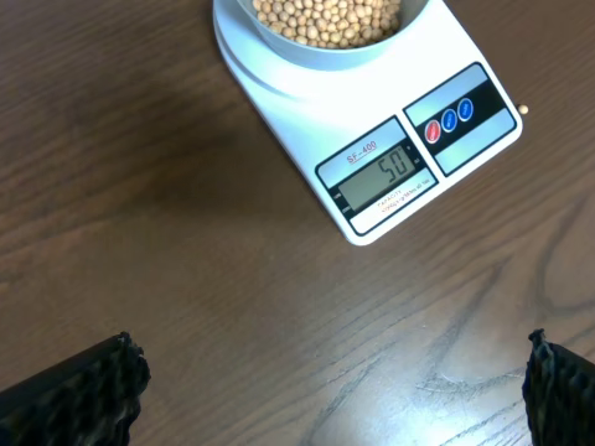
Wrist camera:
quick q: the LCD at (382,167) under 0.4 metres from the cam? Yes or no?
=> yes
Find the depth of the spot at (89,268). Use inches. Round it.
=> 11 inches from the camera.
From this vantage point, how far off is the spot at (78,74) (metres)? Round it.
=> Its depth is about 0.29 metres.
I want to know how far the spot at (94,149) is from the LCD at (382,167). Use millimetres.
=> I'd say 196 millimetres.
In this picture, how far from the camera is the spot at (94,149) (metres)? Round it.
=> The depth is 0.29 metres.
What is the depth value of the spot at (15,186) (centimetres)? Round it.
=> I'd say 29 centimetres.
